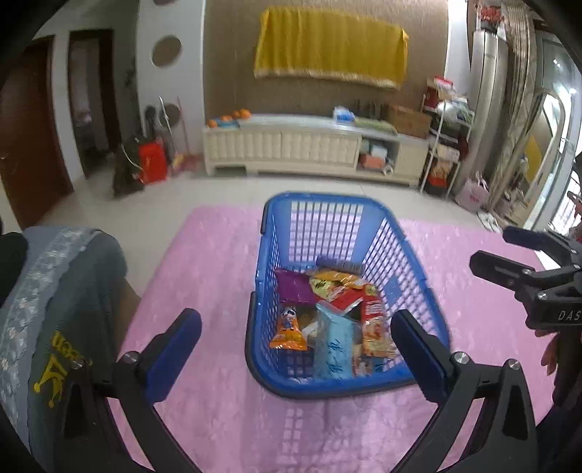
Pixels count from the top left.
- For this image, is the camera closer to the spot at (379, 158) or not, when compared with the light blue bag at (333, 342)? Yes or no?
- no
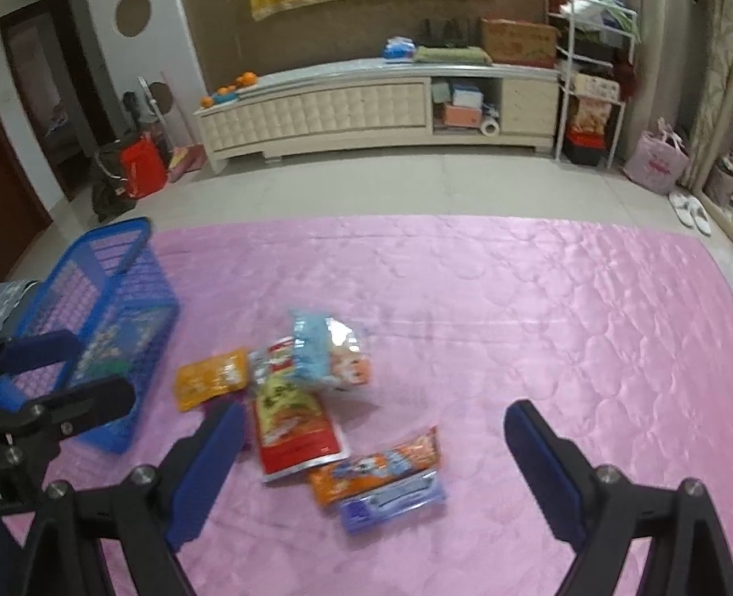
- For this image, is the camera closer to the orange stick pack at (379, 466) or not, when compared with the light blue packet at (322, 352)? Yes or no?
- yes
